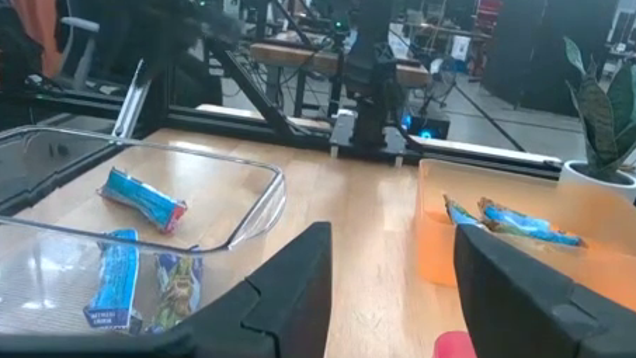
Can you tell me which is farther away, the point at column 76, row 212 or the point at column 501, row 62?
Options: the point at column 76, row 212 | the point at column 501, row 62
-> the point at column 501, row 62
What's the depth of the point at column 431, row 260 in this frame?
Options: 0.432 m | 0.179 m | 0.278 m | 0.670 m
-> 0.432 m
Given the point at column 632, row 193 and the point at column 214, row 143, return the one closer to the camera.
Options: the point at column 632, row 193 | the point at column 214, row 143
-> the point at column 632, row 193
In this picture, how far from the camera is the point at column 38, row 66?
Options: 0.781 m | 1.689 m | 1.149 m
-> 0.781 m
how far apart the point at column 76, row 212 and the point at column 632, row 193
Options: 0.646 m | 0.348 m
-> 0.646 m
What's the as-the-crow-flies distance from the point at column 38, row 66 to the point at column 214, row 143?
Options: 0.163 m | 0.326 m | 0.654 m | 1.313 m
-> 0.326 m
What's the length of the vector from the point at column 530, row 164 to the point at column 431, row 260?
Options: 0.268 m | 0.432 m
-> 0.432 m
